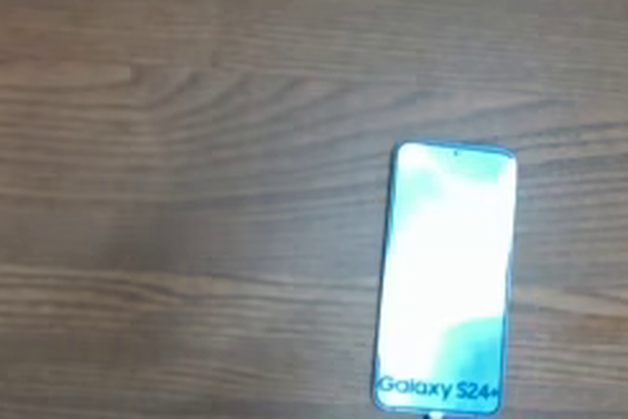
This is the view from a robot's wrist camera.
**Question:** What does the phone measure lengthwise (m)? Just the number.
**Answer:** 0.157

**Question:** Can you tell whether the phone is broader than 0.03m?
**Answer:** yep

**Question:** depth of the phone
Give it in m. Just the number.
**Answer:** 0.503

